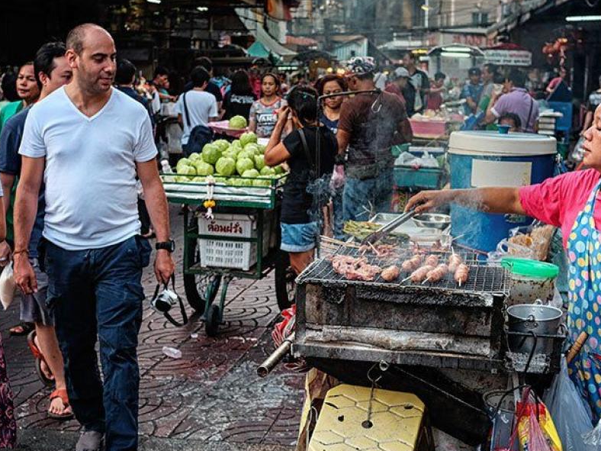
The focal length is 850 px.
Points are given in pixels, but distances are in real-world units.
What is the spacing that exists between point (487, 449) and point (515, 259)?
936mm

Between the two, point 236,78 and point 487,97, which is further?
point 487,97

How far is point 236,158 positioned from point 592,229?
3986 mm

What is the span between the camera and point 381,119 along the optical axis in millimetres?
8464

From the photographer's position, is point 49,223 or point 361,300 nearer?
point 361,300

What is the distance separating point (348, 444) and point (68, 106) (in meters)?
2.22

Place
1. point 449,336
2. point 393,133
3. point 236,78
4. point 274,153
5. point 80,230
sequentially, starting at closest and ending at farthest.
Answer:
point 449,336
point 80,230
point 274,153
point 393,133
point 236,78

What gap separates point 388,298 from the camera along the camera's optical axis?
3417 mm

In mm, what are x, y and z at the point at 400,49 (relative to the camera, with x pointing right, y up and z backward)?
(4531, 7965, -38569)

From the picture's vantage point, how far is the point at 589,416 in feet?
11.4

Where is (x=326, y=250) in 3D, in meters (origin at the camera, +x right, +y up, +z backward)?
(0.14, -0.14, -4.61)

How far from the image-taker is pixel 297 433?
506 centimetres

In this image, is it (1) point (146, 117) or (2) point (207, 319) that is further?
(2) point (207, 319)

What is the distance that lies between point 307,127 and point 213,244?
1.18 m

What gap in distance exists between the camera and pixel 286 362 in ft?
15.7

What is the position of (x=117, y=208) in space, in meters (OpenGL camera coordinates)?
(-0.94, 0.09, -4.35)

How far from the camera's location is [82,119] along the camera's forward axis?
4.27 meters

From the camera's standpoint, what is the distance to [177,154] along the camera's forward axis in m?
14.6

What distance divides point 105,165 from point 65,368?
3.70 feet

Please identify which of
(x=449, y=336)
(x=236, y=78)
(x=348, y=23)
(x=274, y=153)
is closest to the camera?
(x=449, y=336)

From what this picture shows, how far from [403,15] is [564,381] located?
111ft

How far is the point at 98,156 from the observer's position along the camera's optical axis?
4.27 m

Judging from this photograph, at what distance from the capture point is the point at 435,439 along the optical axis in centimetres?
379
